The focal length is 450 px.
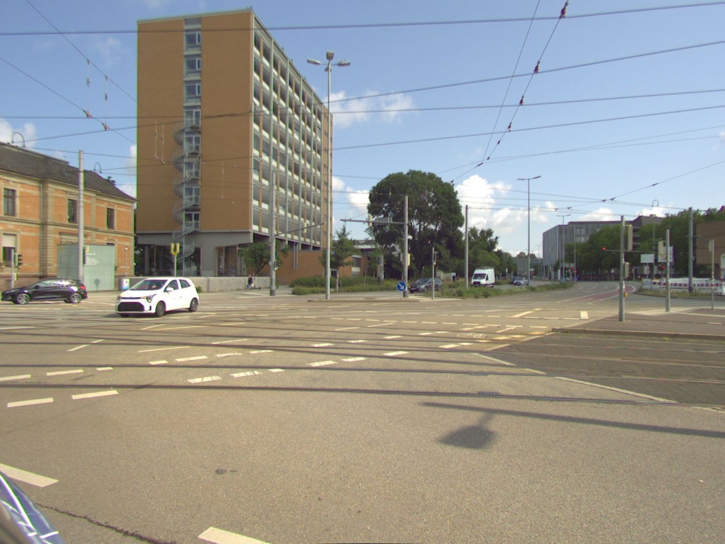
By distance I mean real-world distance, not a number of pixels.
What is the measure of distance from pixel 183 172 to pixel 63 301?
43.5 meters

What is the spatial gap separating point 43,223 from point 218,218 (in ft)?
73.6

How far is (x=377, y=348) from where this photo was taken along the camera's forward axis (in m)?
9.90

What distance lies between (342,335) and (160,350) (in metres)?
4.41

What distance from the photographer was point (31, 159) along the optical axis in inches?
1805

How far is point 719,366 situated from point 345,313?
13.0 meters

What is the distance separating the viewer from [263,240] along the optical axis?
70.2 meters

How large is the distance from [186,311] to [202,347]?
7.69 metres

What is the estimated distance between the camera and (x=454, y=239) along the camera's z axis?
75012 mm

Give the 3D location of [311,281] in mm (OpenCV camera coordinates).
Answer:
(-6496, 1182, 58703)

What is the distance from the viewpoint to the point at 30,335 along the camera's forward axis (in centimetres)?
1207

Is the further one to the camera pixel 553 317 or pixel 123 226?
pixel 123 226

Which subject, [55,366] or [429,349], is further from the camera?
[429,349]

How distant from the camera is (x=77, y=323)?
1507 cm

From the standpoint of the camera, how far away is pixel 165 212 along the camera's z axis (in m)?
65.5

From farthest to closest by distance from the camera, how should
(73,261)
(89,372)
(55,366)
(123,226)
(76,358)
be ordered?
(123,226)
(73,261)
(76,358)
(55,366)
(89,372)

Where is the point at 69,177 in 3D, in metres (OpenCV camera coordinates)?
(-30.33, -9.57, 47.39)

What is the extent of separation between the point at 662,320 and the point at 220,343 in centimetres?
1384

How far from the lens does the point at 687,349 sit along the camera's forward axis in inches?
383

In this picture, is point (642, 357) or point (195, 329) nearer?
point (642, 357)

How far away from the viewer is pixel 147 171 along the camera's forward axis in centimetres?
6622

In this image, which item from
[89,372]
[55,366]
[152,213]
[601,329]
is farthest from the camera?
[152,213]

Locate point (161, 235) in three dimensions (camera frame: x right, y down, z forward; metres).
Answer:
(-29.13, -5.22, 66.09)
